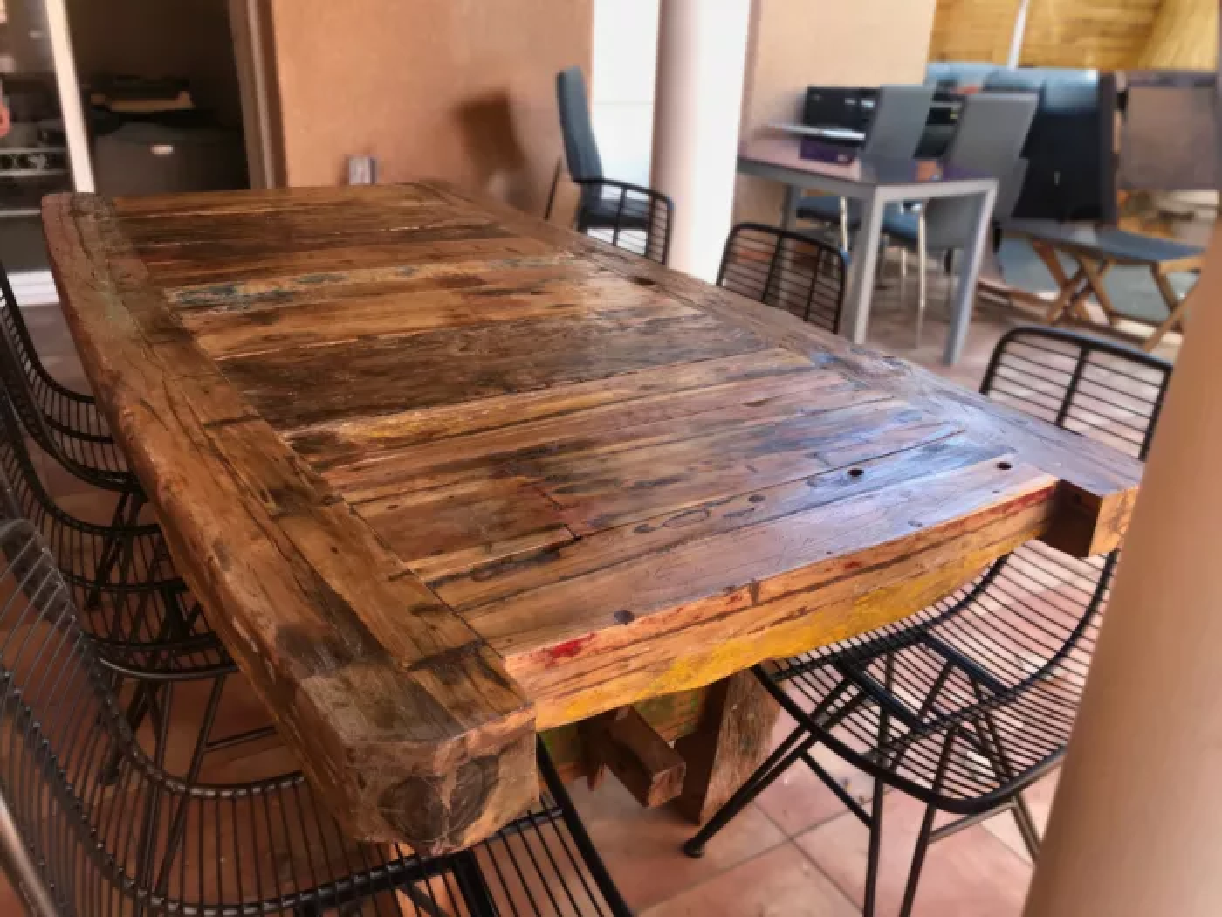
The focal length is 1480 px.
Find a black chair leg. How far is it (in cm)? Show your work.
Pixel: (753, 788)
Endpoints: (685, 853), (807, 734)
Size in pixels = √((807 - 685)² + (853 - 734)²) = 170 px
True size ≈ 29.0 cm
Distance = focal length × true size / size in pixels = 1480 × 29.0 / 170 = 252.5 cm
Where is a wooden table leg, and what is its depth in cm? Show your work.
Pixel: (725, 744)
Endpoints: (692, 820), (755, 676)
Size in pixels = √((755 - 692)² + (820 - 676)²) = 157 px
True size ≈ 28.2 cm
Distance = focal length × true size / size in pixels = 1480 × 28.2 / 157 = 265.8 cm
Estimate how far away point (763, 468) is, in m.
2.062
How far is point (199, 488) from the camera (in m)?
1.951
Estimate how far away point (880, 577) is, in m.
1.908
